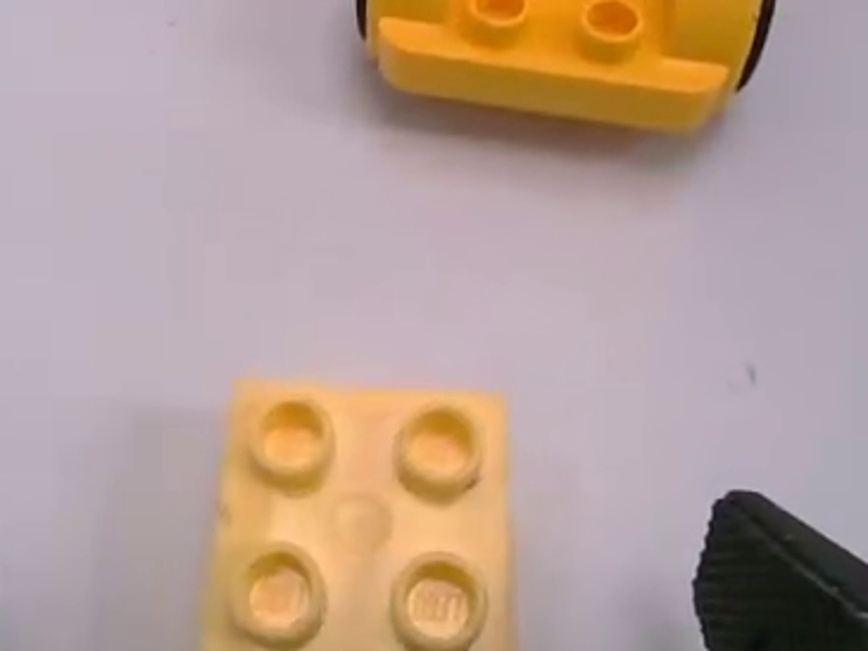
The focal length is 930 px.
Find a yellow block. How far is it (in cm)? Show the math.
Pixel: (357, 609)
Endpoints: (210, 579), (510, 579)
Size in the image = 510 - 210 = 300 px
Real size: about 3.1 cm
Depth = focal length * real size / size in the image = 930 * 3.1 / 300 = 9.6 cm
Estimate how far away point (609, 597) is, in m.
0.11
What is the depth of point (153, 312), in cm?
13.7
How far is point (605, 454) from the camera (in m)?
0.12
